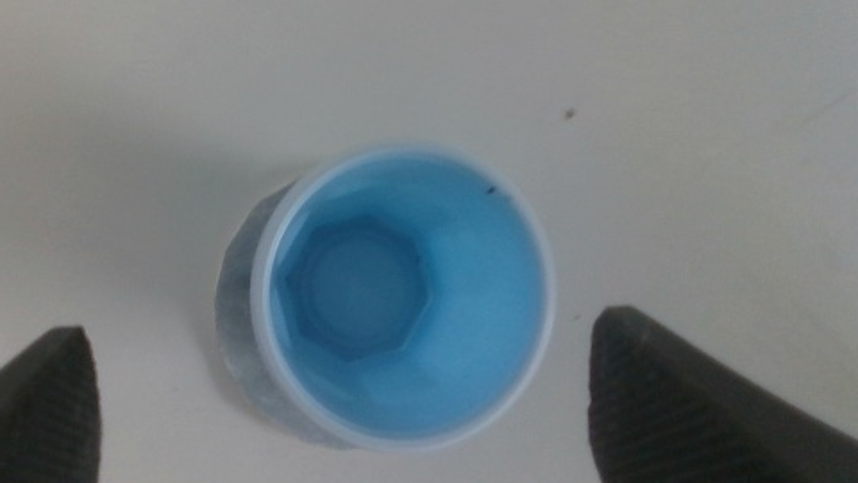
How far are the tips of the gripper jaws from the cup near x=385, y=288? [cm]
13.7 cm
